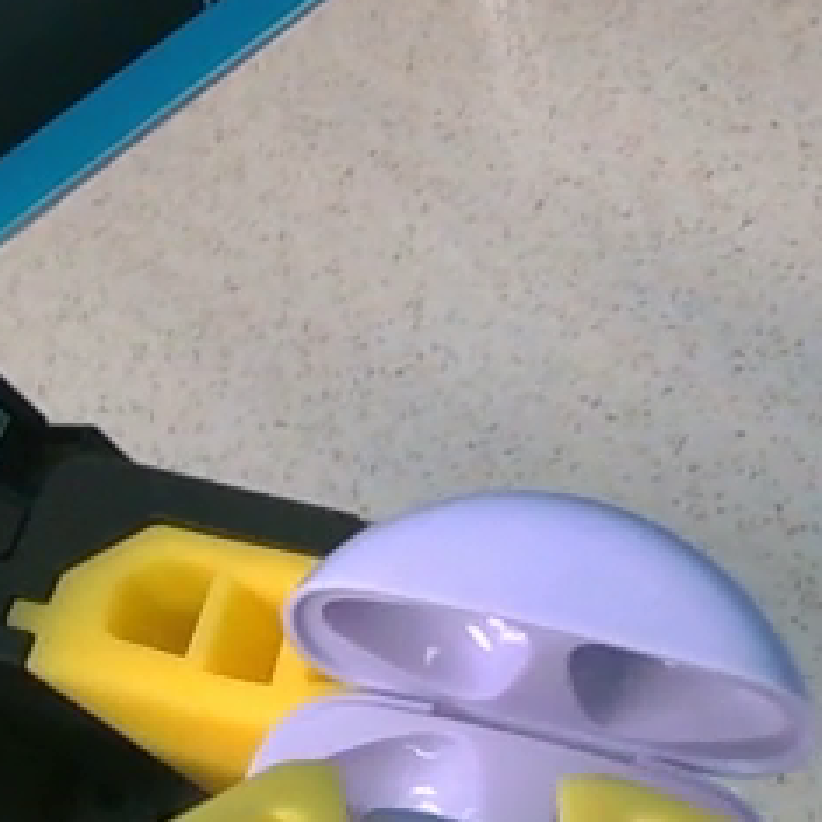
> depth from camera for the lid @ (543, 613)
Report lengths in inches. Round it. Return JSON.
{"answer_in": 5}
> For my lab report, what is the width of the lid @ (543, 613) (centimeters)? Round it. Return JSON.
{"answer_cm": 2}
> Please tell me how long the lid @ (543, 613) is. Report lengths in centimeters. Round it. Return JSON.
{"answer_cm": 4}
